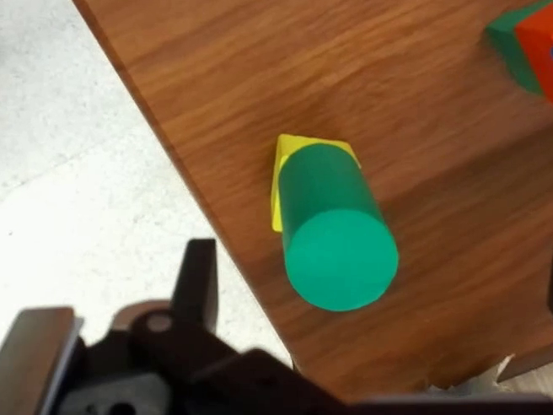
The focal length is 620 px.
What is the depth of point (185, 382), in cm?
9.6
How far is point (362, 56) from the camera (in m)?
0.23
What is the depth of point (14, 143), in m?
0.99
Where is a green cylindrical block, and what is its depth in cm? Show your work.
Position in the image: (340, 255)
Endpoints: (284, 251), (376, 206)
Size in the image = √((376 - 284)² + (251 - 206)²) = 102 px
Real size ≈ 2.6 cm
Distance from the camera = focal length × real size / size in the image = 620 × 2.6 / 102 = 15.8 cm
